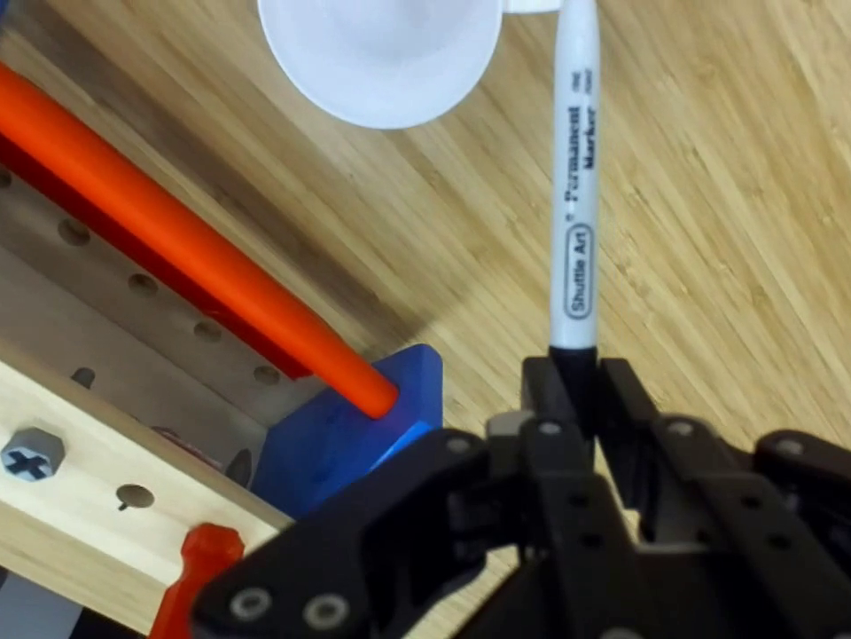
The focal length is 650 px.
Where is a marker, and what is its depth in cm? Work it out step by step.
Pixel: (575, 195)
Opposite edges: (552, 207), (597, 208)
Apparent span = sqrt((597 - 552)^2 + (208 - 207)^2) = 45 px
True span: about 1.1 cm
Depth = focal length * true span / apparent span = 650 * 1.1 / 45 = 15.9 cm
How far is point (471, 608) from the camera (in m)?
0.534
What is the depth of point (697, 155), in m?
0.310
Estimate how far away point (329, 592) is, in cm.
8.6
